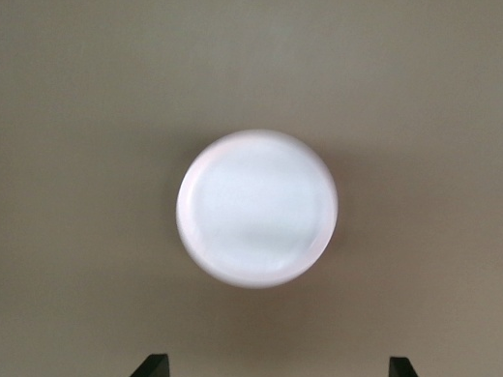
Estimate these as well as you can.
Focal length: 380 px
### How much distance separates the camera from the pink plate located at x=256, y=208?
45.3 cm.

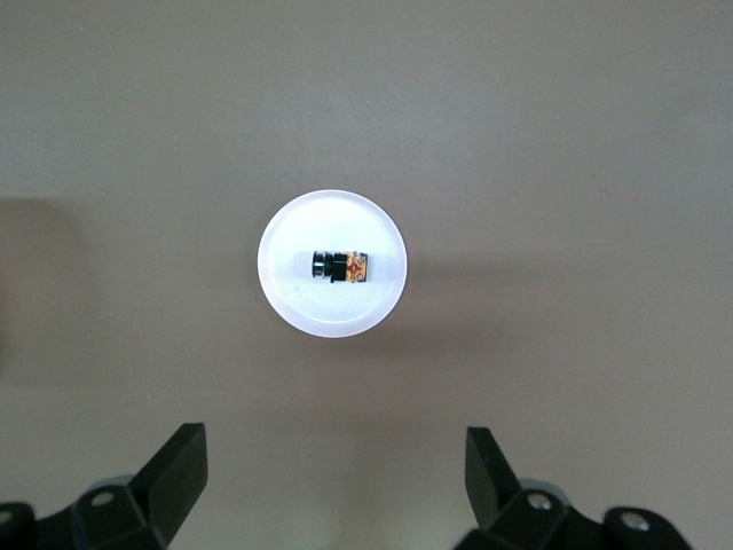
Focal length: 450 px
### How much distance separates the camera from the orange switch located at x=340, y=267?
53.6 cm.

